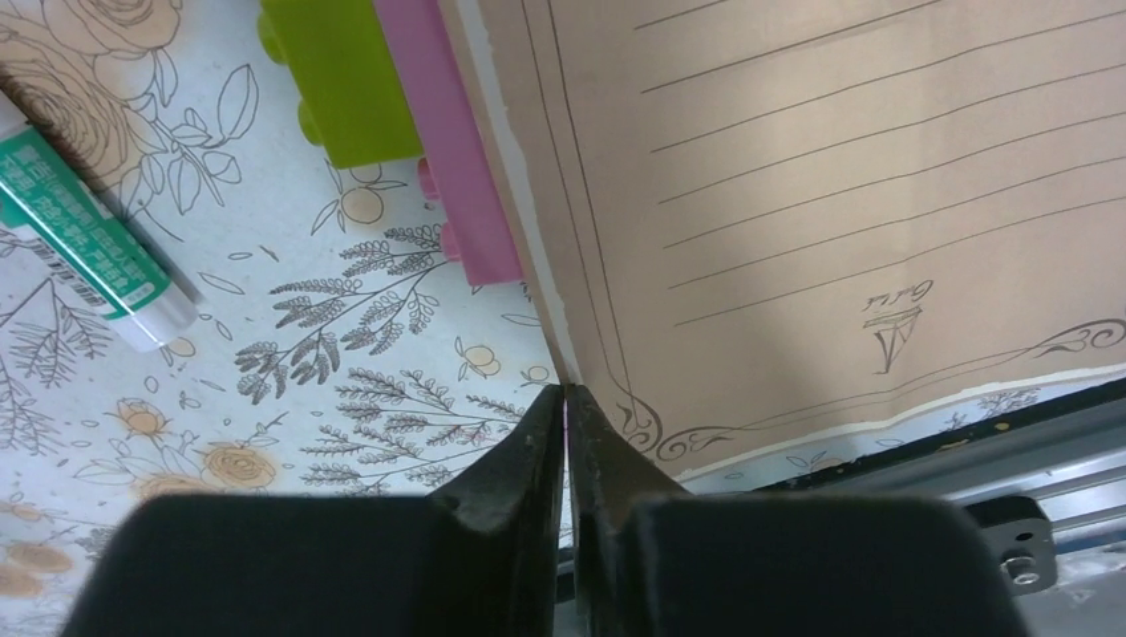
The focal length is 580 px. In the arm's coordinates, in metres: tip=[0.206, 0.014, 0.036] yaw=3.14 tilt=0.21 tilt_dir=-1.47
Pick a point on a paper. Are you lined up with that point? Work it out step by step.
Paper: at (826, 171)
Going straight down, the gripper lands at: (566, 374)
Offset right in the image ≈ 0.063 m
Offset up in the image ≈ 0.050 m
Image right, in the arm's axes = (cos(yaw), sin(yaw)) = (cos(3.14), sin(3.14)) = (-1.000, 0.002)
Image up, in the arm's axes = (-sin(yaw), cos(yaw)) = (-0.002, -1.000)
Move = offset right * image right + offset up * image up = 0.063 * (-1.000, 0.002) + 0.050 * (-0.002, -1.000) = (-0.063, -0.050) m
New position = tip + move = (0.206, 0.014) + (-0.063, -0.050) = (0.143, -0.036) m
Distance to move = sqrt((-0.063)^2 + (-0.050)^2) = 0.080 m
Lined up (within 0.02 m)? 0.080 >= 0.02, so no
